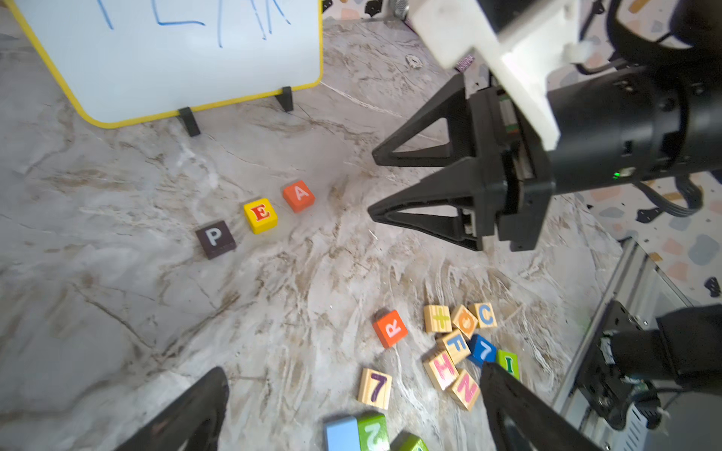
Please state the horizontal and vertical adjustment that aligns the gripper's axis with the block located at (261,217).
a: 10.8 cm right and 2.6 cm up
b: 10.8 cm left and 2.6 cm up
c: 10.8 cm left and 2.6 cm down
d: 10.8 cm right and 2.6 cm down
c
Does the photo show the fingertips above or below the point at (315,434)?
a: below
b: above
b
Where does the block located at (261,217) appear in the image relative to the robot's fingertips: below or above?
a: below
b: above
b
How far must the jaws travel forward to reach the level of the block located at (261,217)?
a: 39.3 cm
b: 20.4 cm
b
